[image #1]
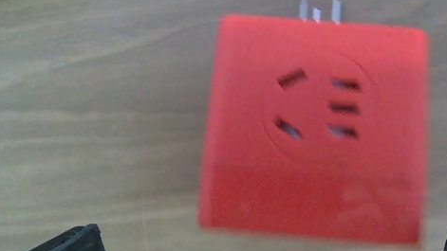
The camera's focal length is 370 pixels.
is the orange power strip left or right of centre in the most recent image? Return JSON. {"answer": "right"}
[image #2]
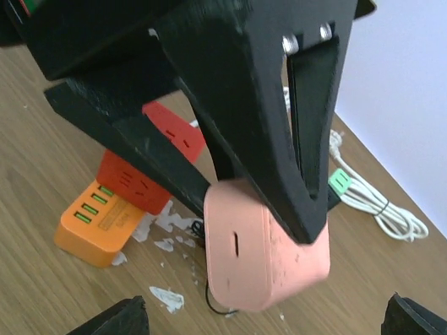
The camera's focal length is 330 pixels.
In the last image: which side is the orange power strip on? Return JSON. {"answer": "left"}
